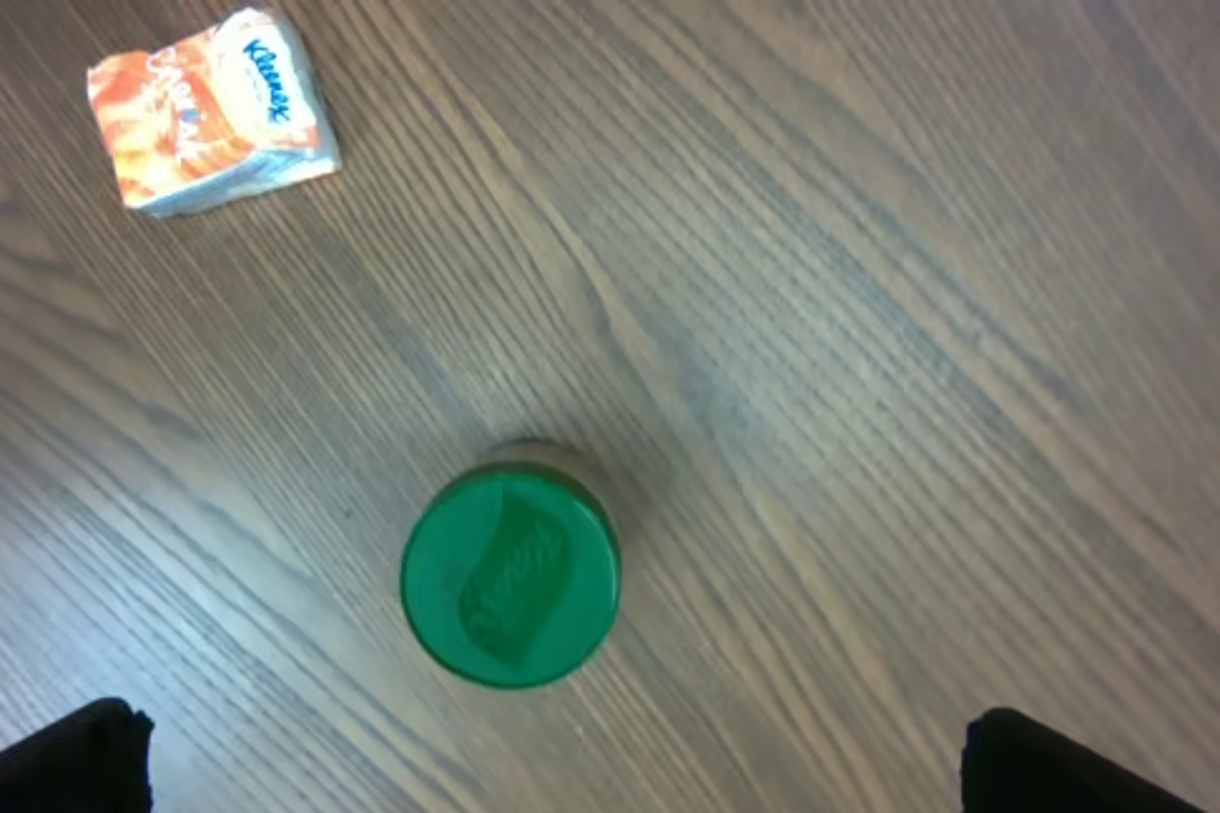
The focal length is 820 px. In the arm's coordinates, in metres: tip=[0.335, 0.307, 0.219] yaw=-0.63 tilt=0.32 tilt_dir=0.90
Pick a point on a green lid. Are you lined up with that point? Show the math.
Green lid: pixel (513, 555)
Spot straight below the gripper: (571, 515)
Gap right in the picture ~ -0.017 m
Gap up in the picture ~ -0.012 m
Picture right, in the arm's axes = (cos(yaw), sin(yaw)) = (cos(-0.63), sin(-0.63)) = (0.808, -0.589)
Picture up, in the arm's axes = (-sin(yaw), cos(yaw)) = (0.589, 0.808)
Move = gap right * picture right + gap up * picture up = -0.017 * (0.808, -0.589) + (-0.012) * (0.589, 0.808) = (-0.021, 0.000) m
Goal = tip + move = (0.335, 0.307) + (-0.021, 0.000) = (0.314, 0.307) m
Distance to move = sqrt((-0.021)**2 + 0.000**2) = 0.021 m
Lined up (within 0.02 m)? 0.021 >= 0.02, so no
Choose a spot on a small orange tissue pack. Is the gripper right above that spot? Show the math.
Small orange tissue pack: pixel (212, 114)
Spot straight below the gripper: (571, 515)
Gap right in the picture ~ -0.123 m
Gap up in the picture ~ 0.128 m
Picture right, in the arm's axes = (cos(yaw), sin(yaw)) = (cos(-0.63), sin(-0.63)) = (0.808, -0.589)
Picture up, in the arm's axes = (-sin(yaw), cos(yaw)) = (0.589, 0.808)
Move = gap right * picture right + gap up * picture up = -0.123 * (0.808, -0.589) + 0.128 * (0.589, 0.808) = (-0.024, 0.176) m
Goal = tip + move = (0.335, 0.307) + (-0.024, 0.176) = (0.311, 0.483) m
Distance to move = sqrt((-0.024)**2 + 0.176**2) = 0.178 m
Lined up (within 0.02 m)? 0.178 >= 0.02, so no
